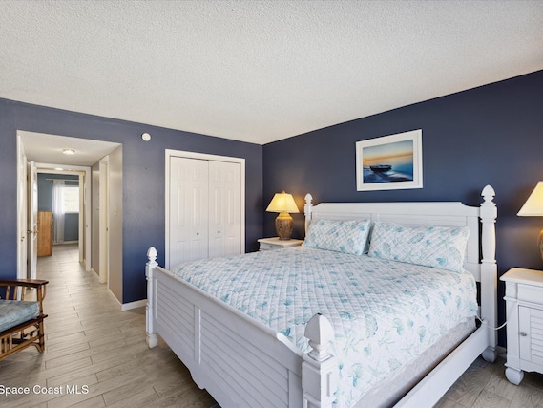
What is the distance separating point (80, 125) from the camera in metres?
3.18

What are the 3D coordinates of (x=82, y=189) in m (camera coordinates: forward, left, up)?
(5.95, 4.14, 0.31)

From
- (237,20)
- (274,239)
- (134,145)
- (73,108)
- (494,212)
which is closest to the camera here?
(237,20)

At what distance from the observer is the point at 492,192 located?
7.93ft

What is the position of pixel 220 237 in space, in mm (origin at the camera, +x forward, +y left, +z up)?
(4441, 818, -538)

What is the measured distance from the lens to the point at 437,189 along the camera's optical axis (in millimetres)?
2876

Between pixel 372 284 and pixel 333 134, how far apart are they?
2425mm

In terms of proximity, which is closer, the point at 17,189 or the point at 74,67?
the point at 74,67

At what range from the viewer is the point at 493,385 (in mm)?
2073

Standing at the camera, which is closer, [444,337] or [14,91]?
[444,337]

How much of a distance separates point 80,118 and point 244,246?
2938mm

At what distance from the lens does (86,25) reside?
1.62 m

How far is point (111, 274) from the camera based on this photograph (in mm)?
4020

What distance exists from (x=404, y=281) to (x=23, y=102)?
12.9 ft

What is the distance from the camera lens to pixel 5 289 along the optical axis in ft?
9.04

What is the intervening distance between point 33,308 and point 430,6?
11.8 ft

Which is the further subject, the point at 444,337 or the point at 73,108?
the point at 73,108

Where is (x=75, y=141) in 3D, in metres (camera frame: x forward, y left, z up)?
(3.32, 2.39, 0.76)

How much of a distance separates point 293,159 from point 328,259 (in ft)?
6.92

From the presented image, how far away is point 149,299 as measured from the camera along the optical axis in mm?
2550

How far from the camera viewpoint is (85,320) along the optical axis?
10.2 ft

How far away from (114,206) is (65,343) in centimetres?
184

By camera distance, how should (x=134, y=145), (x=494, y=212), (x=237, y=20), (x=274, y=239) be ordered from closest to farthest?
(x=237, y=20) → (x=494, y=212) → (x=134, y=145) → (x=274, y=239)
